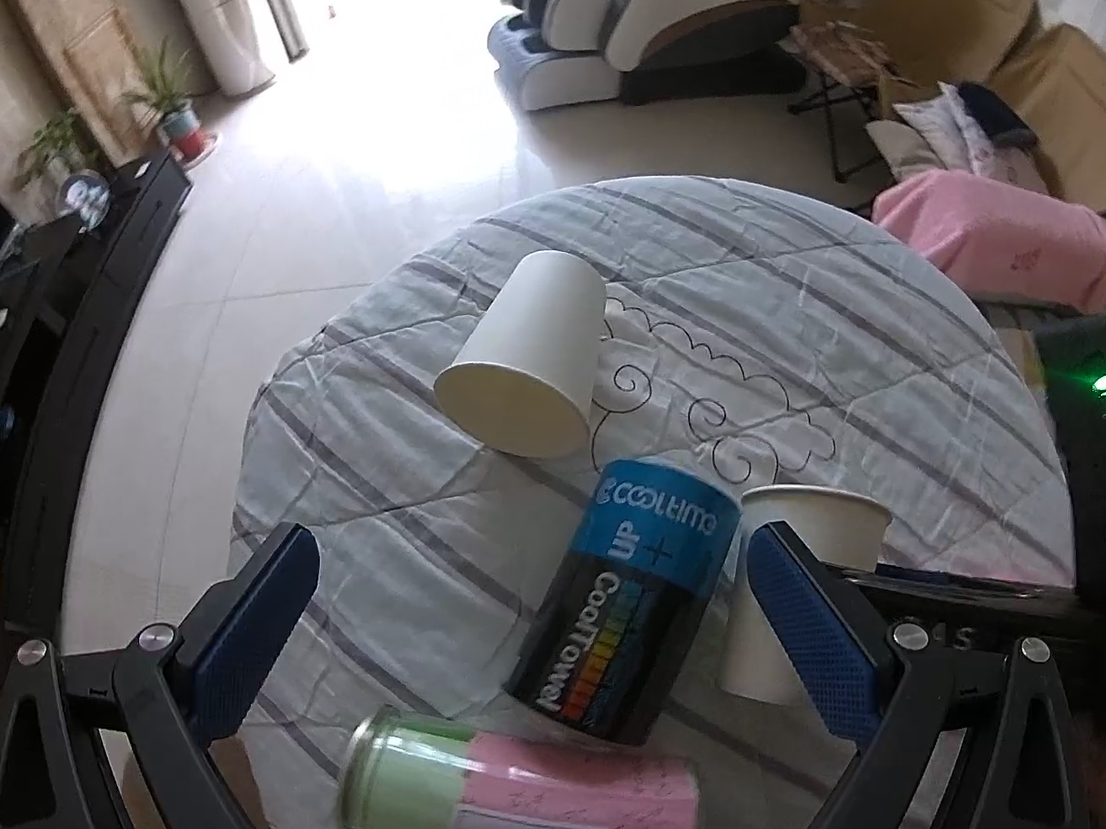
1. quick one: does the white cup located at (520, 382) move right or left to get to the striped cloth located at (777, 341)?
right
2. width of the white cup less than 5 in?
yes
